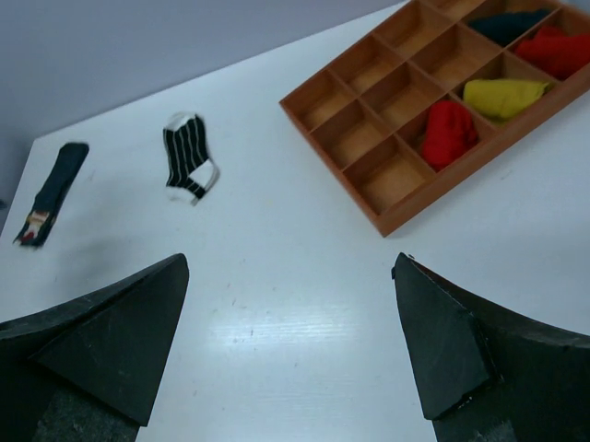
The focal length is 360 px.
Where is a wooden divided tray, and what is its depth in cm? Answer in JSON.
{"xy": [361, 110], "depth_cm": 52.0}
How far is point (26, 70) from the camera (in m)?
0.71
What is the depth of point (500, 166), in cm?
43.8
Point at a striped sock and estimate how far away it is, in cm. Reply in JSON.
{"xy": [194, 170], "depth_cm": 62.4}
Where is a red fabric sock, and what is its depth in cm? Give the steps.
Location: (452, 133)
Endpoints: (422, 150), (468, 113)
Size in pixels = √((468 − 422)² + (150 − 113)²) = 59 px
Physical size ≈ 6.9 cm
Distance from the camera = focal length × physical size ÷ size in pixels = 360 × 6.9 ÷ 59 = 42.1 cm
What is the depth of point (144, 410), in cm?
11.0
